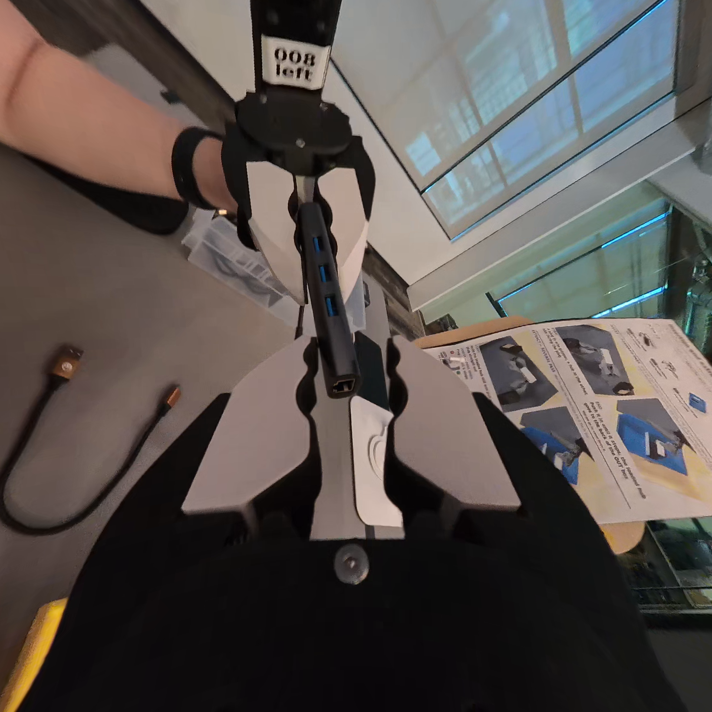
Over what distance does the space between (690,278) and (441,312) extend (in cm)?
318.8

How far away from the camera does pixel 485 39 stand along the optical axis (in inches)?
85.41

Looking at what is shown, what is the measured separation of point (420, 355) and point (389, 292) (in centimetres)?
335.7

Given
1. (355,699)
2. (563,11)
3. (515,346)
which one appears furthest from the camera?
(563,11)

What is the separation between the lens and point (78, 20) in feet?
4.792

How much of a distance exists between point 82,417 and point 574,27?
11.692 feet

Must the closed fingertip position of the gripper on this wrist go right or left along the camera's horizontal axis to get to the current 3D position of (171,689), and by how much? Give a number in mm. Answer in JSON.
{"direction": "left", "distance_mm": 22}

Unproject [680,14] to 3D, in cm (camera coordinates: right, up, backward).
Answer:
(227.6, 239.3, -209.4)

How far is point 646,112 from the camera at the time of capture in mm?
2566

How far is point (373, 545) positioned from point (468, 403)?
0.170 feet

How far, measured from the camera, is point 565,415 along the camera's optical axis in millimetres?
401

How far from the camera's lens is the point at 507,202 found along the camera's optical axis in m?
3.157

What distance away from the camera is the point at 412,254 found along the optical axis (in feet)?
11.562

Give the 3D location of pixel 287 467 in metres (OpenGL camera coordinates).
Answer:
(-0.016, -0.026, -0.071)

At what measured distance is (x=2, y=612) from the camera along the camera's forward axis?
190 millimetres

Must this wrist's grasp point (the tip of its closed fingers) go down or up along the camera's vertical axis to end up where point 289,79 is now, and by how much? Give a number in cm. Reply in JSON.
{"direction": "up", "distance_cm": 17.0}

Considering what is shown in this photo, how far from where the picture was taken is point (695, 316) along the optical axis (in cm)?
383.4

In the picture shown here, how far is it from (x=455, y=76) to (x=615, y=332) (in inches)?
111.95

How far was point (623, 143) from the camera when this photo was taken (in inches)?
106.59

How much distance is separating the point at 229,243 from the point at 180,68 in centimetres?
258.0

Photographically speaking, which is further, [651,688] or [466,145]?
[466,145]

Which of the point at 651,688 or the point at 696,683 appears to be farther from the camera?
the point at 696,683

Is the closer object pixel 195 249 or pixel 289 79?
pixel 289 79

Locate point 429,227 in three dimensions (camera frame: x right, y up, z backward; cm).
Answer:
(80.1, 140.2, -325.1)

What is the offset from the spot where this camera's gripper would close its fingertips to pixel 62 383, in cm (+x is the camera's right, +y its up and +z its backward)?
(-25.1, -3.1, -11.2)

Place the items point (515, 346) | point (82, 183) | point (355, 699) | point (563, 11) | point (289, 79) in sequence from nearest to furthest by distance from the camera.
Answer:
point (355, 699) < point (289, 79) < point (82, 183) < point (515, 346) < point (563, 11)

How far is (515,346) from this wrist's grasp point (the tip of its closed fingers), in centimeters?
41.9
